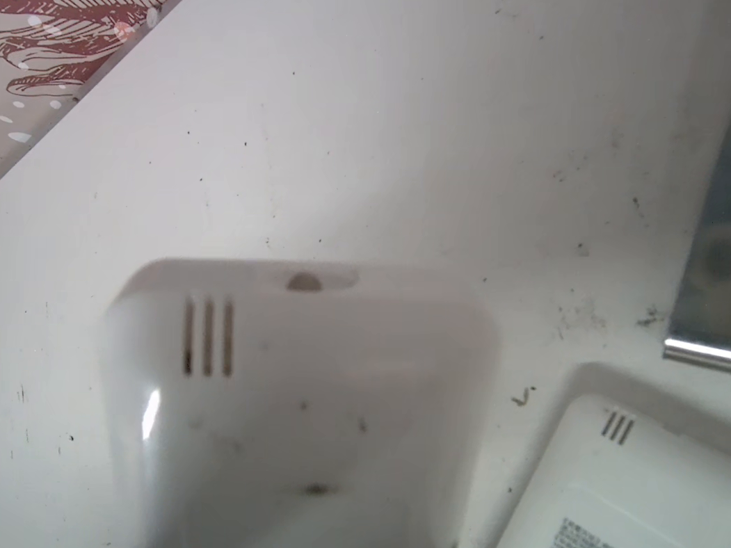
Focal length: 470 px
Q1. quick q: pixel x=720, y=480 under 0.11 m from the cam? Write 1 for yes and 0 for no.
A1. 0

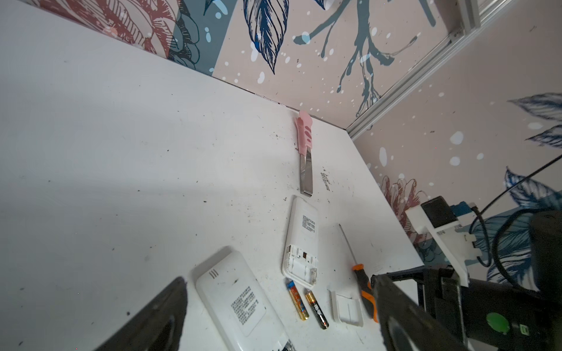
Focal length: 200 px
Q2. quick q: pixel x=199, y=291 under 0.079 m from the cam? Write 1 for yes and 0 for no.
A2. 0

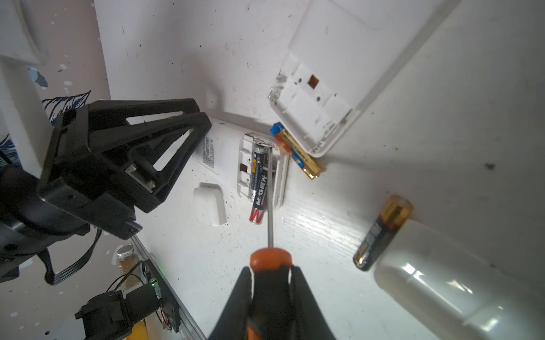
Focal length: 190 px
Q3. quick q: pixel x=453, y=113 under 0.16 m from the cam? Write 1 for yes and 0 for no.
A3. 1

